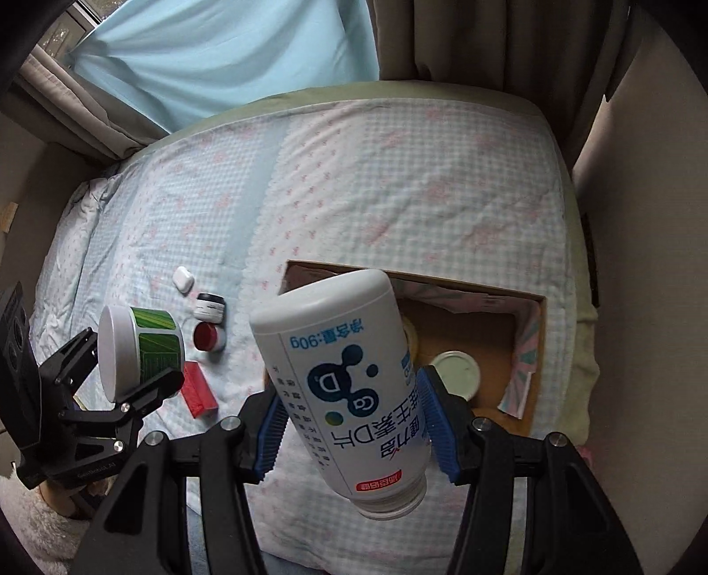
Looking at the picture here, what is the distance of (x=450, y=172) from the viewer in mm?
402

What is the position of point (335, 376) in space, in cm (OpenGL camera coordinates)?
(-0.5, -1.9, -6.9)

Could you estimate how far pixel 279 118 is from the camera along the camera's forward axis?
52.2cm

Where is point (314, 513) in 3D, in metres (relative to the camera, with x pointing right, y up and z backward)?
(-0.064, -0.342, -0.339)

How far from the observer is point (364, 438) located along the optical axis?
0.07m

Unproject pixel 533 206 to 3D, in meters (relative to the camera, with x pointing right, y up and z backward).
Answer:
(0.297, 0.159, -0.356)

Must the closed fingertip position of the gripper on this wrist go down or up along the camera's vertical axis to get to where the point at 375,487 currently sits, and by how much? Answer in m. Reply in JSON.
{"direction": "down", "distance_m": 0.029}

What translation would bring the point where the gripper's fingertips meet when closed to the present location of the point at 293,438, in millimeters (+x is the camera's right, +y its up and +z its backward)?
(-96, -178, -253)

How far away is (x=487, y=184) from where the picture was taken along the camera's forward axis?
1.259ft

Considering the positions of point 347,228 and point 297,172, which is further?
point 297,172

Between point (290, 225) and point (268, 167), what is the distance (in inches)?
6.64

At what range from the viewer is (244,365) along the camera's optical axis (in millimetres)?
432

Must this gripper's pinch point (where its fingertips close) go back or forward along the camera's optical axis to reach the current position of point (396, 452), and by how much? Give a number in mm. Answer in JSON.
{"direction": "back", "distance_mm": 50}

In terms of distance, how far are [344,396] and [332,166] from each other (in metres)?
0.48

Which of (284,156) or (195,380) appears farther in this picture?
(284,156)

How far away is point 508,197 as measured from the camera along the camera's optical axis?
1.217 ft

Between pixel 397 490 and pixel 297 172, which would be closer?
pixel 397 490

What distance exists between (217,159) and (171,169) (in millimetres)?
218

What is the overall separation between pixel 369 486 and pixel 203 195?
2.185 ft

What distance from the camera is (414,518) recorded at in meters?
0.30

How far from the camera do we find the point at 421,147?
1.406 ft

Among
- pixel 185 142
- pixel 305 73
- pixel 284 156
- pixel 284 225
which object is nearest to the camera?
pixel 284 225

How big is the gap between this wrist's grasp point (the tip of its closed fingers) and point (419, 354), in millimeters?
248

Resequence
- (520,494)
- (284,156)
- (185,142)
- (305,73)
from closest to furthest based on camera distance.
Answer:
(520,494), (284,156), (185,142), (305,73)

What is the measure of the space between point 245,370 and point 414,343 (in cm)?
28.6

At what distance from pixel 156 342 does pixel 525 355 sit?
1.186 feet

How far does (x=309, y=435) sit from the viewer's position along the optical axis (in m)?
0.08
